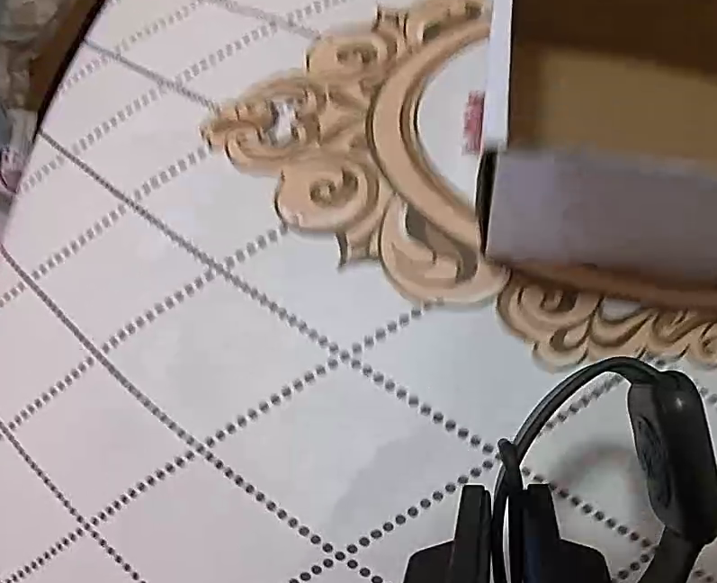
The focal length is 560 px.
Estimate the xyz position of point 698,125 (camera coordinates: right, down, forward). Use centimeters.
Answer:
(14.3, -7.8, 20.2)

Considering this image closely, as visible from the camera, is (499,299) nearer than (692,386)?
No

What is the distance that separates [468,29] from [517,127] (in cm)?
6.7

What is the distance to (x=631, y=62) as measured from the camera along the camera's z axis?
218mm

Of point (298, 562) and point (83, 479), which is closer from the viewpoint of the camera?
point (298, 562)

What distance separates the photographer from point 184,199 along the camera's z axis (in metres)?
0.23

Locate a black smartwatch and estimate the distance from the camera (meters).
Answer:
(677, 457), 0.093 meters

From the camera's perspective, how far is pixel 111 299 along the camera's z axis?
21.9 cm

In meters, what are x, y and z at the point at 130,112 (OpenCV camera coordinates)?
(-0.120, -0.091, 0.257)

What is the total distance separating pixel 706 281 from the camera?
0.18 meters

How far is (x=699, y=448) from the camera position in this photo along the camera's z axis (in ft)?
0.30

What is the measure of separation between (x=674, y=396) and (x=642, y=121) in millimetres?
158

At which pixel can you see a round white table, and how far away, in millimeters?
(156,304), 214 millimeters

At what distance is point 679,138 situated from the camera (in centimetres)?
20.1

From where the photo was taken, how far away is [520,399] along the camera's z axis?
176 millimetres

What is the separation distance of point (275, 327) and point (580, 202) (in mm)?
114

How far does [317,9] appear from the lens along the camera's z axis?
0.26m

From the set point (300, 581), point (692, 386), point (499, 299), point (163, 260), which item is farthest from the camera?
point (163, 260)

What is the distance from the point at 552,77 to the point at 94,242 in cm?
21.5
